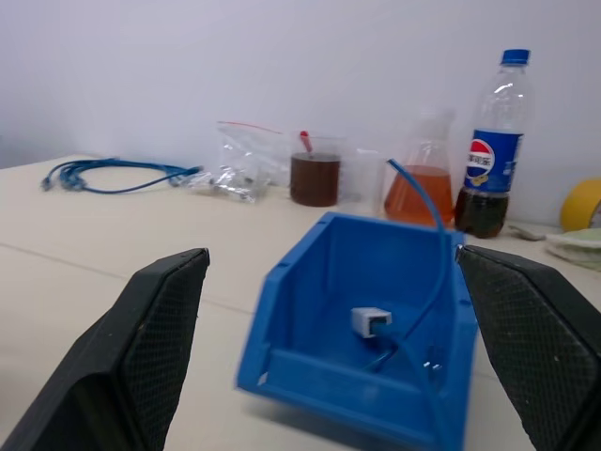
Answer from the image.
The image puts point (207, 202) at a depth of 609mm.
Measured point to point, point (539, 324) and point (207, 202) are 576mm apart.
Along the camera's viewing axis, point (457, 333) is 195mm out.
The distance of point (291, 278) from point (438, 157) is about 402mm.
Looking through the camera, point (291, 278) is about 247mm away.
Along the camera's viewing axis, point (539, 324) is 69mm out.
